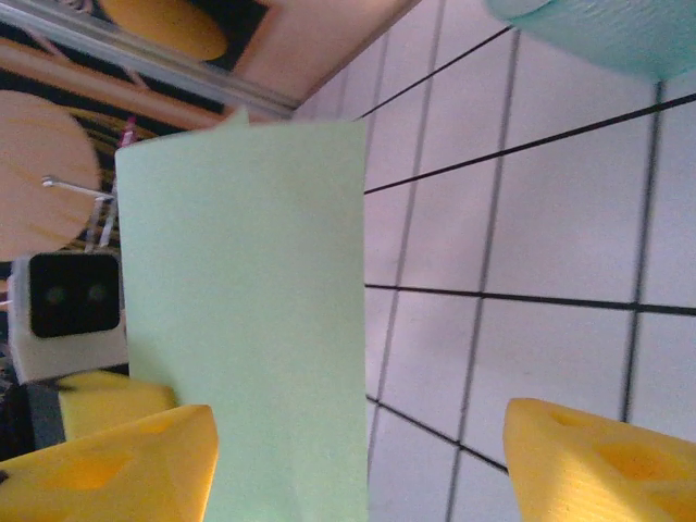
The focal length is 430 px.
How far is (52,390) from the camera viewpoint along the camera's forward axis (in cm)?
15.4

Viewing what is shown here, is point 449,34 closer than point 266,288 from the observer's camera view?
No

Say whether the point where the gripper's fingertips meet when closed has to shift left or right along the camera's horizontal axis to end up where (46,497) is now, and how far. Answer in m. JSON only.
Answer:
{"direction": "left", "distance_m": 0.044}

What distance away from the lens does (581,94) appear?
25.1cm

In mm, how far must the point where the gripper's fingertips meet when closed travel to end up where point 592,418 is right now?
46

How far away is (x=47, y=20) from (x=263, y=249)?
2.376ft

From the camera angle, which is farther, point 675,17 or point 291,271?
point 675,17

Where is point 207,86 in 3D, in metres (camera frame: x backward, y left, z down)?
(-0.737, 0.242, -0.309)

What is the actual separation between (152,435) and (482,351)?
0.784 ft

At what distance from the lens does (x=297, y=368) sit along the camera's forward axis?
0.143 m

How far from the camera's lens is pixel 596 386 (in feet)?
0.690

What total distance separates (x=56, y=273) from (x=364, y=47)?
48.2cm

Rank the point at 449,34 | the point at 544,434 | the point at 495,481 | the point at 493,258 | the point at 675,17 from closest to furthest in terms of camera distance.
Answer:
the point at 544,434, the point at 675,17, the point at 495,481, the point at 493,258, the point at 449,34

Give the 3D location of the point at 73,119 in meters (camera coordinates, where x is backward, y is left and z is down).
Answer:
(-0.670, 0.432, -0.231)

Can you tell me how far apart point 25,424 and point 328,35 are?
0.558 metres

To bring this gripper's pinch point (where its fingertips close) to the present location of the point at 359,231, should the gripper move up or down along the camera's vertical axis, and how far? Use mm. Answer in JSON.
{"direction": "up", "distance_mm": 46}

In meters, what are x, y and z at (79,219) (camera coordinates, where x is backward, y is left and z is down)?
(-0.674, 0.424, -0.074)

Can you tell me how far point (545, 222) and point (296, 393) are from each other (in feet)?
0.621

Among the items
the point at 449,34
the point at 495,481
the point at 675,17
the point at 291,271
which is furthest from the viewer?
the point at 449,34

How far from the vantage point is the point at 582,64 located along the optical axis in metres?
0.255

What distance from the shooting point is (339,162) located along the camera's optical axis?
142 millimetres

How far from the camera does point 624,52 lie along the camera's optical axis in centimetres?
18.6

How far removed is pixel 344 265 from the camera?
0.461ft

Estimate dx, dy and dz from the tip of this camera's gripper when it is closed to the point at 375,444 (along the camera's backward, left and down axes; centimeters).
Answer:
(-26.7, -2.2, 11.6)

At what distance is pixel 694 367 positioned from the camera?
0.582ft

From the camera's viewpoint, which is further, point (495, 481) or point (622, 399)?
point (495, 481)

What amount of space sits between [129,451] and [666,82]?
0.876ft
